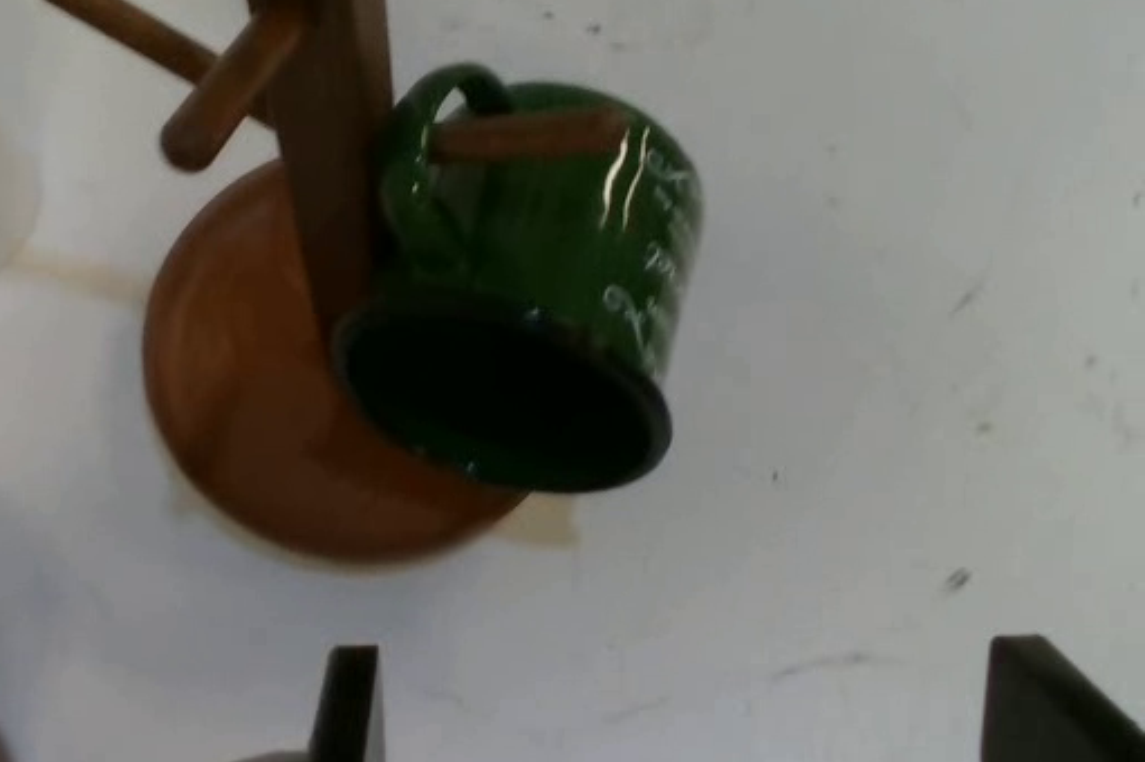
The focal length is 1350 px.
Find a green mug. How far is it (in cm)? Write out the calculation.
Location: (469, 375)
Edge pixels: (482, 479), (567, 85)
Size in the image = √((567 − 482)² + (479 − 85)²) = 403 px
True size ≈ 11.2 cm
Distance = focal length × true size ÷ size in the image = 1350 × 11.2 ÷ 403 = 37.5 cm
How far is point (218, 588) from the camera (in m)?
0.439
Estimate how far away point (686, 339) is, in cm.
46.3
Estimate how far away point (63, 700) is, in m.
0.428
